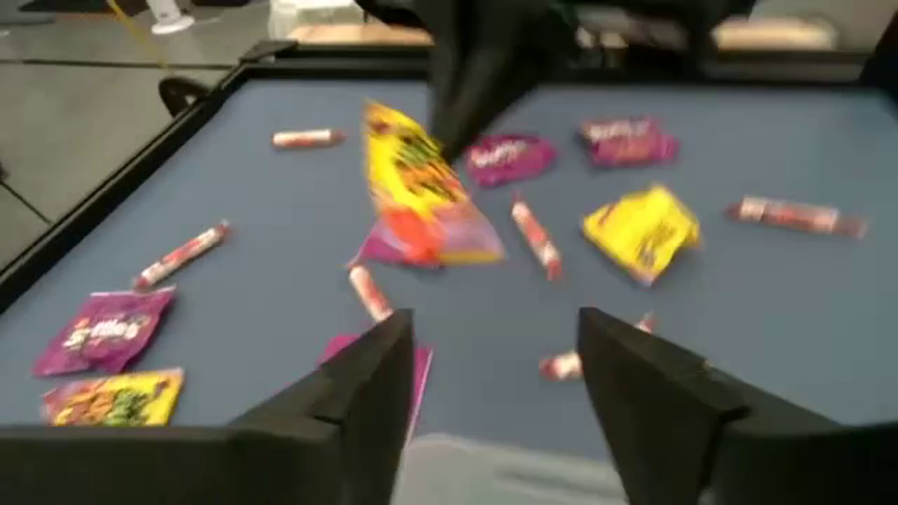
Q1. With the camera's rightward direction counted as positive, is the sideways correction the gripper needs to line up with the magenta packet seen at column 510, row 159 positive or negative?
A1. positive

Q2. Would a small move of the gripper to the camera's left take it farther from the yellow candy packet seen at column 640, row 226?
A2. yes

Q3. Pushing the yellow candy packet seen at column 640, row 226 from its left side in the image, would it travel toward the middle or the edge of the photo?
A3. the edge

